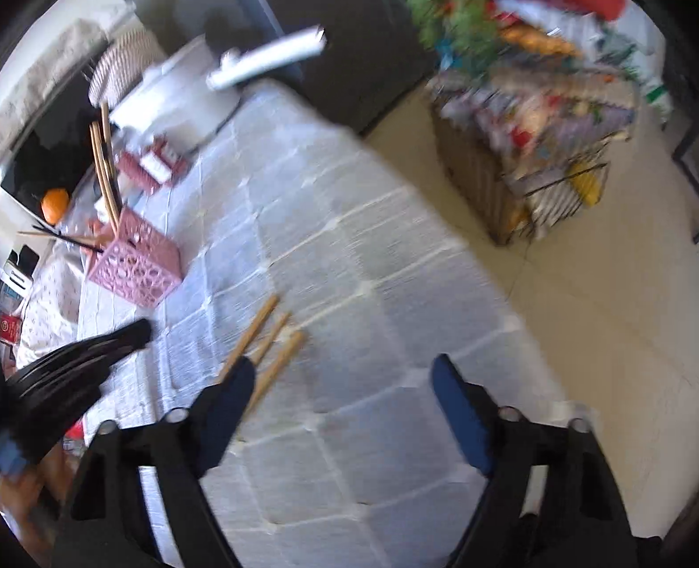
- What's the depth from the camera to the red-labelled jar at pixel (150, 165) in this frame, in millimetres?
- about 320 mm
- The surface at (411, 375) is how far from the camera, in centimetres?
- about 16.1 cm
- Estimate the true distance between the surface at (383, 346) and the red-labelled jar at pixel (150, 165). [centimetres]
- about 43.8 cm
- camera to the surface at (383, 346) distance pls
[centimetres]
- about 17.5 cm
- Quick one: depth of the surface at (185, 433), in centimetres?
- about 6.1 cm
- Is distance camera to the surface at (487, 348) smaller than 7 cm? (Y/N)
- N
